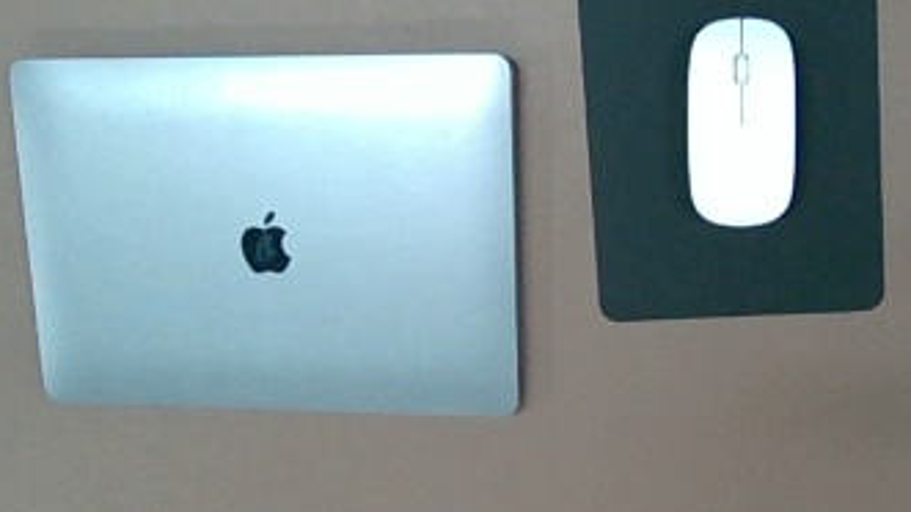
### In physical terms, which is narrower: the white mouse at <738, 61> or the laptop at <262, 229>?
The white mouse.

### The laptop at <262, 229> won't move. To reach it, does the white mouse at <738, 61> go up or down in the image?
Down.

### Taking the white mouse at <738, 61> as the reference point, is the laptop at <262, 229> to the right or to the left in the picture?
Left.

